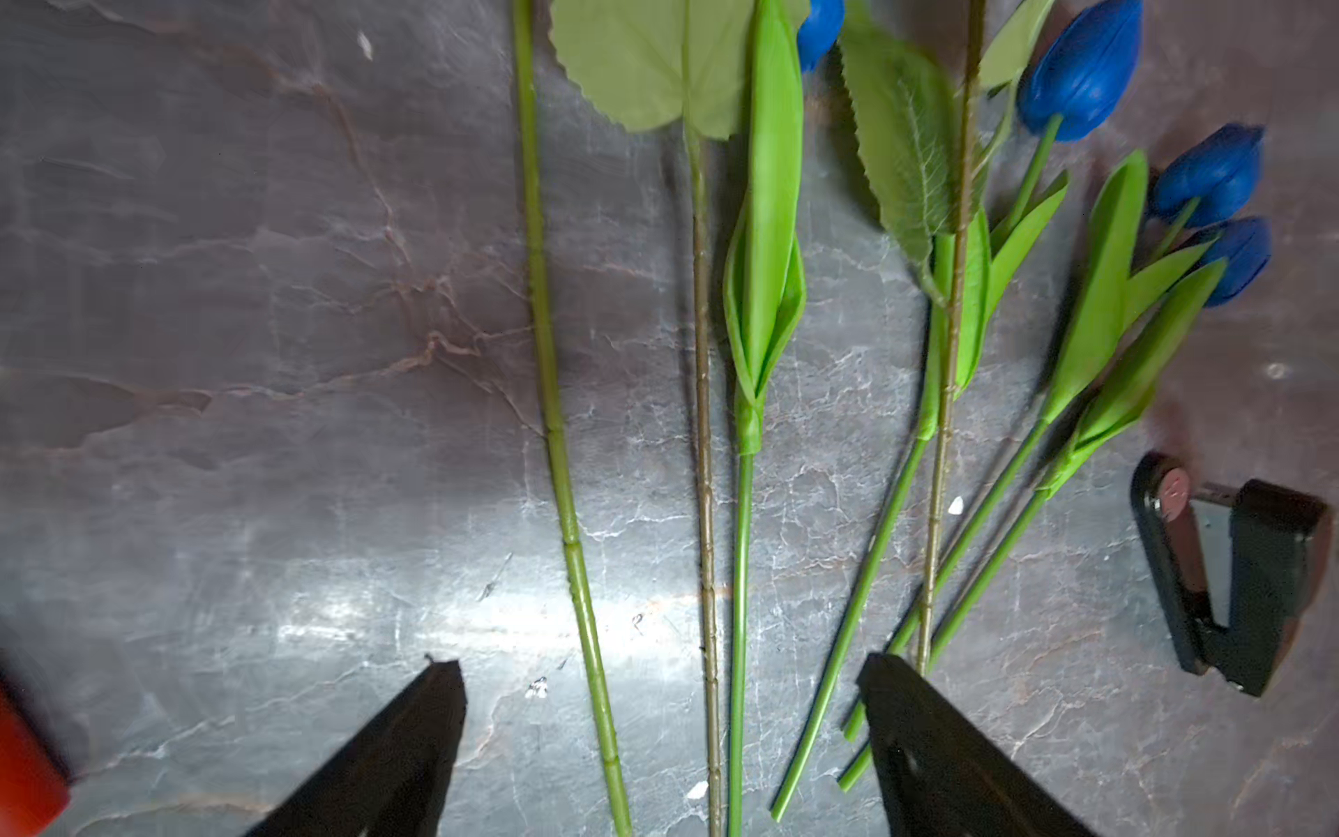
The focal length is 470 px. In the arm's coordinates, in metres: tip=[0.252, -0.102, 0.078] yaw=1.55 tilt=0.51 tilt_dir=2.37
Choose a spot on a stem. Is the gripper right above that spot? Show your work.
Stem: at (546, 353)
Going straight down, the gripper lands at: (592, 555)
Error right in the image ≈ -0.013 m
Error up in the image ≈ 0.063 m
Image right, in the arm's axes = (cos(yaw), sin(yaw)) = (cos(1.55), sin(1.55)) = (0.021, 1.000)
Image up, in the arm's axes = (-sin(yaw), cos(yaw)) = (-1.000, 0.021)
Move = error right * image right + error up * image up = -0.013 * (0.021, 1.000) + 0.063 * (-1.000, 0.021) = (-0.063, -0.012) m
Goal = tip + move = (0.252, -0.102) + (-0.063, -0.012) = (0.189, -0.114) m
Length of the move = sqrt((-0.063)^2 + (-0.012)^2) = 0.064 m
Lined up (within 0.02 m)? 0.064 >= 0.02, so no
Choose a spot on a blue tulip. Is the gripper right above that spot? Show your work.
Blue tulip: at (1076, 85)
Going straight down, the gripper lands at: (592, 555)
Error right in the image ≈ 0.183 m
Error up in the image ≈ 0.158 m
Image right, in the arm's axes = (cos(yaw), sin(yaw)) = (cos(1.55), sin(1.55)) = (0.021, 1.000)
Image up, in the arm's axes = (-sin(yaw), cos(yaw)) = (-1.000, 0.021)
Move = error right * image right + error up * image up = 0.183 * (0.021, 1.000) + 0.158 * (-1.000, 0.021) = (-0.154, 0.186) m
Goal = tip + move = (0.252, -0.102) + (-0.154, 0.186) = (0.098, 0.084) m
Length of the move = sqrt((-0.154)^2 + 0.186^2) = 0.241 m
Lined up (within 0.02 m)? 0.241 >= 0.02, so no
